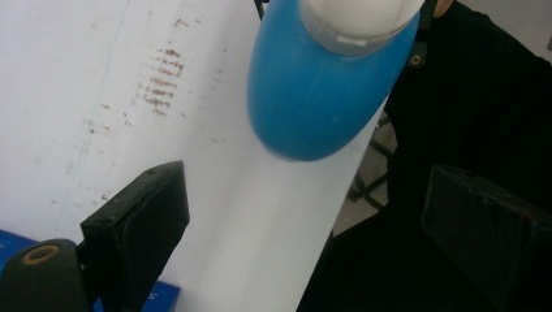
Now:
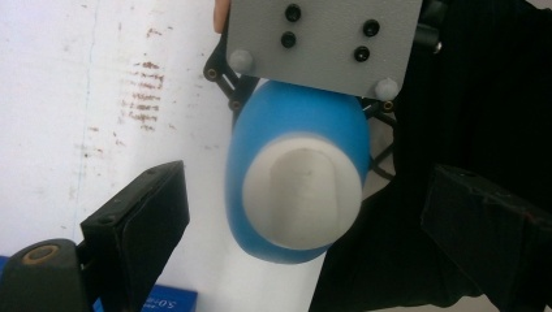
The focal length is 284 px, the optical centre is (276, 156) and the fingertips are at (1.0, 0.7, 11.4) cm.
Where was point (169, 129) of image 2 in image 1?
[181, 117]
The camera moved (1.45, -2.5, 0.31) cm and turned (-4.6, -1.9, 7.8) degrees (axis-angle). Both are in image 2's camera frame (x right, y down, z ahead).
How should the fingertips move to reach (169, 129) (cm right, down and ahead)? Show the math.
Match in image 1: (181, 117)
Lens distortion: small
Without the rotation = (181, 117) rotated by (4.6, 1.9, -7.8) degrees = (184, 107)
Parallax in y = 107 - 129 = -22 px
Pixels from centre = 107 - 156 = -49 px
Depth = (focal length * move down - pixels from centre * move ahead) / parallax = (284 * (-2.5) - (-49) * 0.31) / (-22) = (-710 - (-15.19)) / (-22) = -694.81 / (-22) = 31.6 cm
Right of the camera = (x - centre x) * depth / focal length = (169 - 276) * 31.6 / 284 = -11.9 cm
Down from the camera = (y - centre y) * depth / focal length = (129 - 156) * 31.6 / 284 = -3.0 cm
From the fingertips = (right, down, depth) - fingertips = (-11.9, -3.0, 31.6) - (1.0, 0.7, 11.4) = (-12.9, -3.7, 20.2) cm
Would the fingertips close on that exact spot? no
